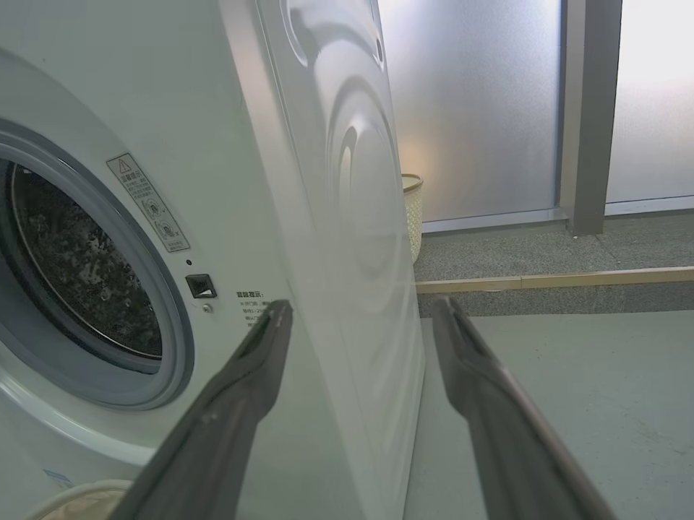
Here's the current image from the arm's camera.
Can you tell how far the surface at (209, 360) is from the camera, in inches? About 14.6 inches.
Can you tell how far the surface at (259, 342) is from the camera, in inches? About 3.7 inches.
Can you tell how far the surface at (215, 341) is from the camera, in inches? About 13.9 inches.
Can you tell how far the surface at (415, 364) is from the camera, in inches? About 29.2 inches.
Can you tell how far the surface at (669, 391) is from the camera, in inches? About 27.0 inches.
Can you tell how far the surface at (450, 24) is from the camera, in inches? About 38.1 inches.
